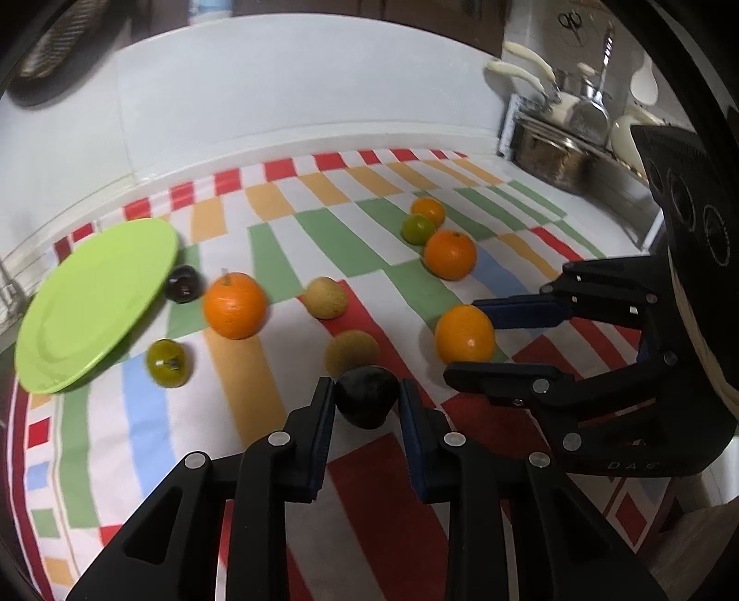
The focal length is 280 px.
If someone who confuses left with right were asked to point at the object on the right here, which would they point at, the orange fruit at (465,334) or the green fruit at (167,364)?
the green fruit
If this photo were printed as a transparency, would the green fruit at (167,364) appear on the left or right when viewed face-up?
left
